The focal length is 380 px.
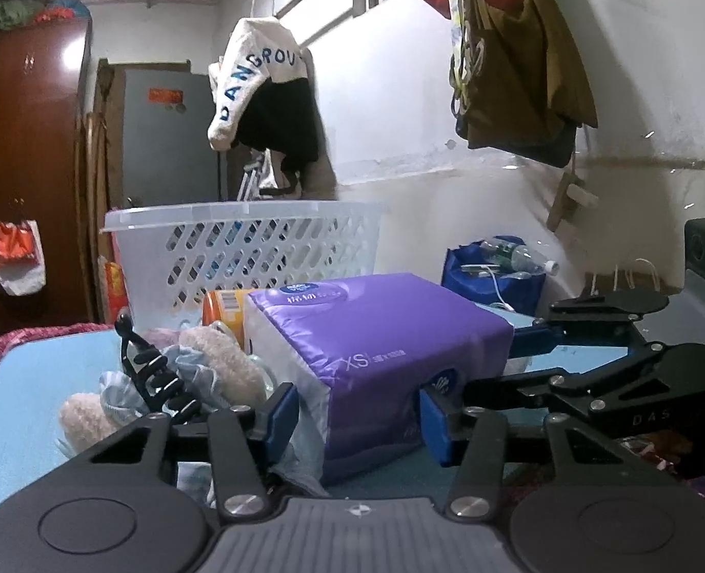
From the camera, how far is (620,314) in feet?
0.650

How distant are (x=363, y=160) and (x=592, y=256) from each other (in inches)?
33.35

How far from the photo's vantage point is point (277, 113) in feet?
4.518

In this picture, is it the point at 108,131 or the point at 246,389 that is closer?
the point at 246,389

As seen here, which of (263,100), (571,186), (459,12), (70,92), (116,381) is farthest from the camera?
(70,92)

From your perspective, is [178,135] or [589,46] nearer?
[589,46]

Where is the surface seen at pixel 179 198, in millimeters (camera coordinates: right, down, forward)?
(-1235, -638, 2505)

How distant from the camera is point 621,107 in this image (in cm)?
59.8

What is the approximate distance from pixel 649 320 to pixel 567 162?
61.3 cm

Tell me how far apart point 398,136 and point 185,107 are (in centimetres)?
201.7

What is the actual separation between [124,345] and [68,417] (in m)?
0.044

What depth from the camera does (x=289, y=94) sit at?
56.04 inches

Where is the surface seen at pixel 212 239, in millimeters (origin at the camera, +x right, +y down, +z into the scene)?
(-113, -39, 292)

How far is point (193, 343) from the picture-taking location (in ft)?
0.534

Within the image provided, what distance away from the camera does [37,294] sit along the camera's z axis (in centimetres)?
171.8

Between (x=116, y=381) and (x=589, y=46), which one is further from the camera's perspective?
(x=589, y=46)

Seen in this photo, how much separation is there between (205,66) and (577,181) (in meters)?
2.945

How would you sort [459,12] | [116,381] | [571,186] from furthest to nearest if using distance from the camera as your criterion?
[571,186], [459,12], [116,381]

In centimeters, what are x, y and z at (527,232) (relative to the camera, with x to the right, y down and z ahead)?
(41.7, -13.4, 84.6)

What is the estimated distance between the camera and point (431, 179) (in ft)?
3.505

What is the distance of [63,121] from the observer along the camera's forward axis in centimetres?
166.2

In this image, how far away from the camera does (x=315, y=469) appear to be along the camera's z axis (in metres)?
0.155

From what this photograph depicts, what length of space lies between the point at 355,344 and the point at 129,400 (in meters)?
0.099
